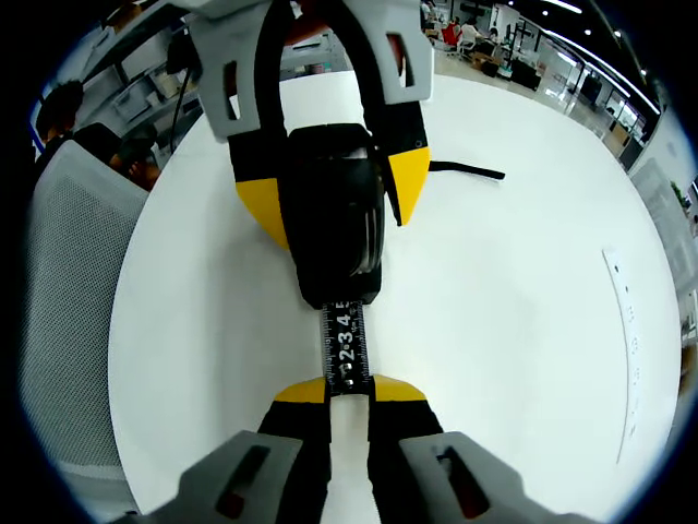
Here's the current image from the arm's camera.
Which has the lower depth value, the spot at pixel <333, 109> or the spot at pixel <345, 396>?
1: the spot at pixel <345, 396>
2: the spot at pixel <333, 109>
1: the spot at pixel <345, 396>
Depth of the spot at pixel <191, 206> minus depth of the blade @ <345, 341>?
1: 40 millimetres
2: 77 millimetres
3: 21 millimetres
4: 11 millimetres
2: 77 millimetres
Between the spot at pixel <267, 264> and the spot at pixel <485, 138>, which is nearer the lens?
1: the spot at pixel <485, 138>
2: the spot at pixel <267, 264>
2: the spot at pixel <267, 264>
